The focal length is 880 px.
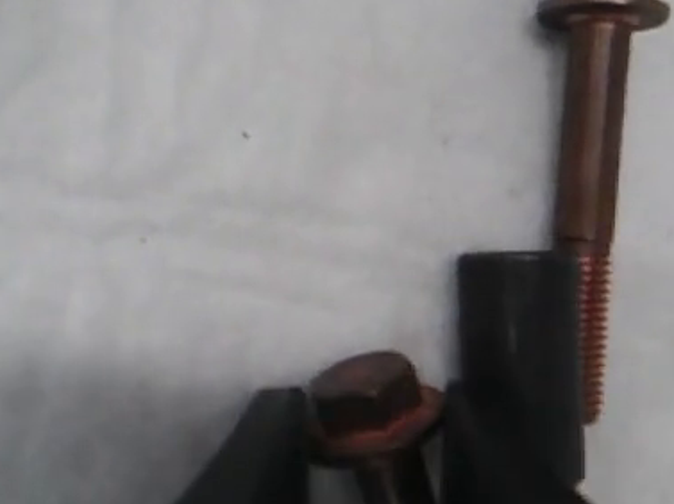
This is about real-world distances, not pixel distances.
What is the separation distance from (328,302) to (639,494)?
68 millimetres

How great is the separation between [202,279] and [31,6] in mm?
41

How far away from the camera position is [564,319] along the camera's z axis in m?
0.128

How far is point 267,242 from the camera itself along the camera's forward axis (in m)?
0.123

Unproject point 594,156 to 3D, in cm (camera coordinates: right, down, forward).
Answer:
(4.0, -1.5, 13.6)

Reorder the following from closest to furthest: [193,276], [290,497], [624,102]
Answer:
[290,497] → [193,276] → [624,102]

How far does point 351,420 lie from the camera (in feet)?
0.378

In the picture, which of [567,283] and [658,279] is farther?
[658,279]

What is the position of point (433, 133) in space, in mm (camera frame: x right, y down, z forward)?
(15, -18, 135)

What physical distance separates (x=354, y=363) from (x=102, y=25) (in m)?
0.056

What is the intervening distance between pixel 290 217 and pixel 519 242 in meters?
0.040

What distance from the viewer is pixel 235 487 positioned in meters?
0.090

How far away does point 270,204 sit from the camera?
4.86 inches

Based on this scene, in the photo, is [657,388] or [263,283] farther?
[657,388]

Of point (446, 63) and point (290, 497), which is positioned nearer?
point (290, 497)

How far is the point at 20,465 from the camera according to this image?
0.110m

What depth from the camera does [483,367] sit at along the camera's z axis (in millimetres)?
124

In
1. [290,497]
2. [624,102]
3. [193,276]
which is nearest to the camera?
[290,497]

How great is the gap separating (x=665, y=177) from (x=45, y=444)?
0.362 feet

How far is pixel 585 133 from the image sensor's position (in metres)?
0.135

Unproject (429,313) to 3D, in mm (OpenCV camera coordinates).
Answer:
(14, 9, 134)

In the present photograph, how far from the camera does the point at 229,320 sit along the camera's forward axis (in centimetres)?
12.1
